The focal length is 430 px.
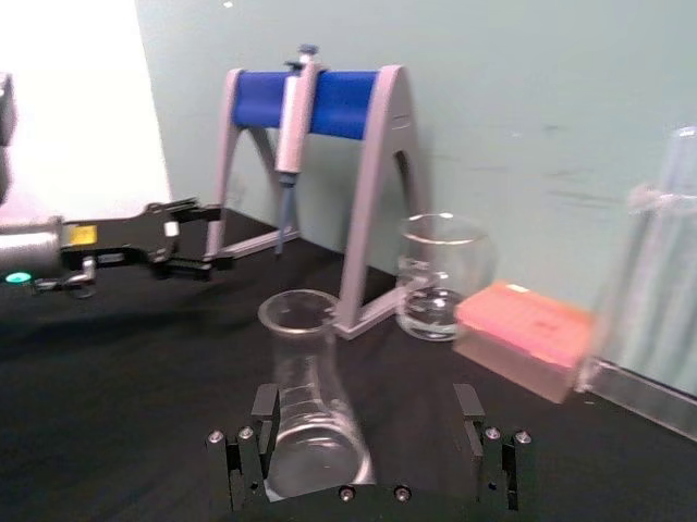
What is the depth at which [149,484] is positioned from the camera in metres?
0.30

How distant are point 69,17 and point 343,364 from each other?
943mm

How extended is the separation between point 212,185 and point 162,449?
703 mm

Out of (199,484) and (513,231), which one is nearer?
(199,484)

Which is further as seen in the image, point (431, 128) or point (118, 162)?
point (118, 162)

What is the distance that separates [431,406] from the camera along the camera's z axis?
372 millimetres

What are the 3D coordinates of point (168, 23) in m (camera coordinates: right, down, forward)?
(-0.360, -0.484, 0.862)

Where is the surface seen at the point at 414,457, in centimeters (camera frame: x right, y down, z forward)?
(5.2, 14.9, 32.3)

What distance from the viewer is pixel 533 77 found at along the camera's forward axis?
39.9 centimetres

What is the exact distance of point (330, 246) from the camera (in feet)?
2.29

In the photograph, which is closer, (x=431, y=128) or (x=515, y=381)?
(x=515, y=381)

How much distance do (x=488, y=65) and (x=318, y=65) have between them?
17.8 centimetres

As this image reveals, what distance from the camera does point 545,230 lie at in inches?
17.12

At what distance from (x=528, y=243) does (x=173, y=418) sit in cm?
38.2

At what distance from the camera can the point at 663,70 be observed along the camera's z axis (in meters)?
0.33

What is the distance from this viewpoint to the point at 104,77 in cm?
94.8

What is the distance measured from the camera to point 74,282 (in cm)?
36.9
